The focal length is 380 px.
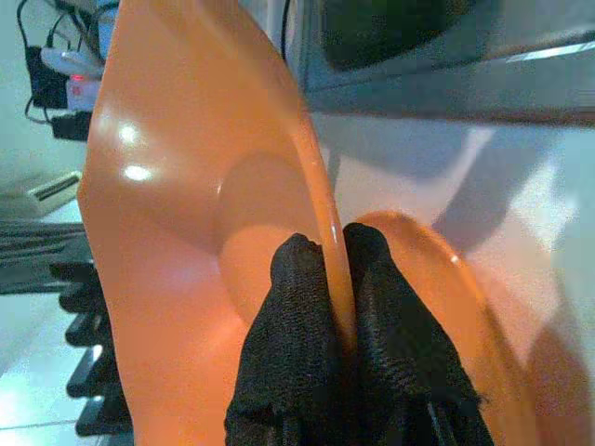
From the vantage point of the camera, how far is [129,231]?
214mm

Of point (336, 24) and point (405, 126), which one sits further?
point (336, 24)

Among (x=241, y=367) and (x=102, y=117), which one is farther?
(x=102, y=117)

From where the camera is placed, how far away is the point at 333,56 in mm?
372

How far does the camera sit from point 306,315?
65mm

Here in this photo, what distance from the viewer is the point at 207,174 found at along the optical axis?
19.0cm

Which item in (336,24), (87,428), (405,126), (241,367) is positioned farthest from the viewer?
(87,428)

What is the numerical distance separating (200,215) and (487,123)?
14.6 centimetres

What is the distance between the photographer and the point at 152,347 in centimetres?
21.3

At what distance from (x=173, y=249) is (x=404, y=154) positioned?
14.3 cm

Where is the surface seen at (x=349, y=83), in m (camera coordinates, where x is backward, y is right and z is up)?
(-0.302, 0.038, 0.116)

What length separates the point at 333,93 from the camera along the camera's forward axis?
13.42 inches

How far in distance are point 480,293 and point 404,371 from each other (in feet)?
0.356

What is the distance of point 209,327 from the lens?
0.216 meters

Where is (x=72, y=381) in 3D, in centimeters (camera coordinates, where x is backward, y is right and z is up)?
(-64.7, -40.0, -27.1)

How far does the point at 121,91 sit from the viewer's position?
17.6 centimetres

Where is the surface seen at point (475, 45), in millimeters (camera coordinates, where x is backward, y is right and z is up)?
(-150, 70, 73)

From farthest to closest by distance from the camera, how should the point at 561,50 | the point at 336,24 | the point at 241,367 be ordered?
the point at 336,24 > the point at 561,50 > the point at 241,367

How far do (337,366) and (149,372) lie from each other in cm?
18.6

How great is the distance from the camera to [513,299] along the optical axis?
0.448 feet

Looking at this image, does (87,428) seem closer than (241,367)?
No

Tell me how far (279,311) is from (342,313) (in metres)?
0.012
